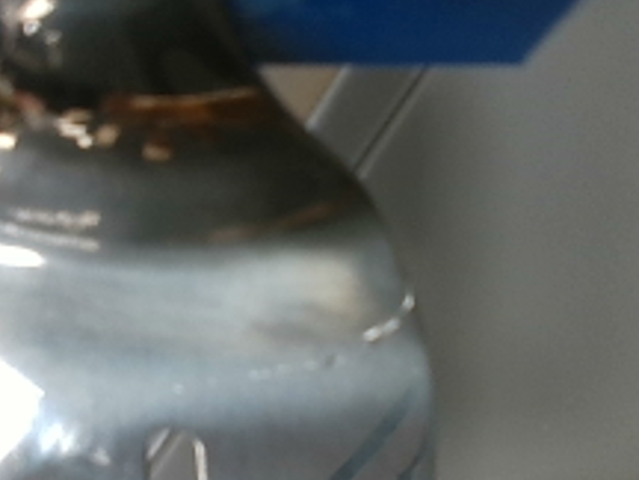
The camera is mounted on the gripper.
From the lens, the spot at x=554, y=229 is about 5.1 inches away.
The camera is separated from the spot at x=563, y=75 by 4.8 inches.
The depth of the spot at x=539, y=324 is 5.3 inches.
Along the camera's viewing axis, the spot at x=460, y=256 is 5.1 inches out.
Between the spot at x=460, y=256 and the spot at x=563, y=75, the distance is 1.1 inches.
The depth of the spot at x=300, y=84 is 4.7 inches.
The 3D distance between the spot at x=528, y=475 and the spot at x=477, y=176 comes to 2.0 inches.
